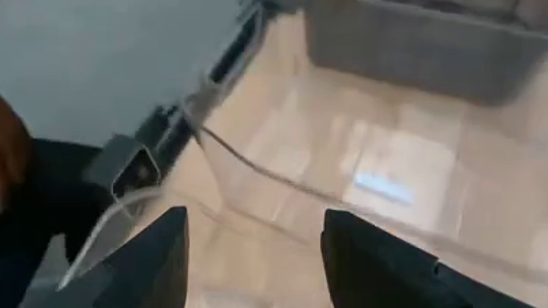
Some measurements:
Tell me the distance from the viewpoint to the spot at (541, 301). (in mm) 285
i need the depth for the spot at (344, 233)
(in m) 0.095
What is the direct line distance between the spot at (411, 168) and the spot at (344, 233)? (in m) 0.262
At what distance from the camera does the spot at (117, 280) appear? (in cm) 6.4
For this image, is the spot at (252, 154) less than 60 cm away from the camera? yes
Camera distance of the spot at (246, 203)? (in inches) 12.9
